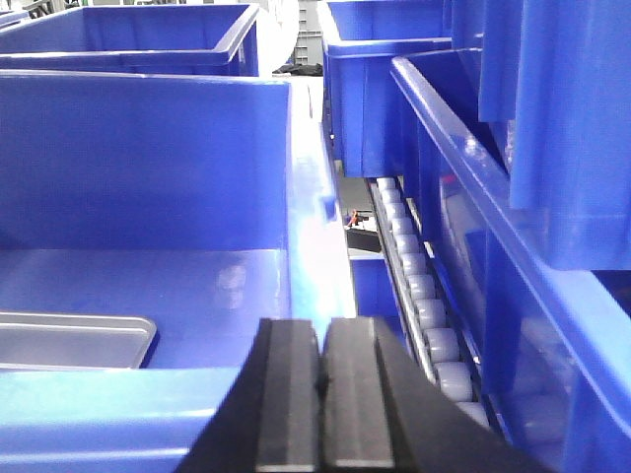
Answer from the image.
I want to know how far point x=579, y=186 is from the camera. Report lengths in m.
0.181

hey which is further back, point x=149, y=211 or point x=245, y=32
point x=245, y=32

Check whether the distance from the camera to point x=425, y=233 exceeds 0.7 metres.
no

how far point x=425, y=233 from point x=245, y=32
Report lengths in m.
0.427

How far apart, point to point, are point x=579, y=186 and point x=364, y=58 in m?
0.423

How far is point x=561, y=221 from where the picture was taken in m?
0.190

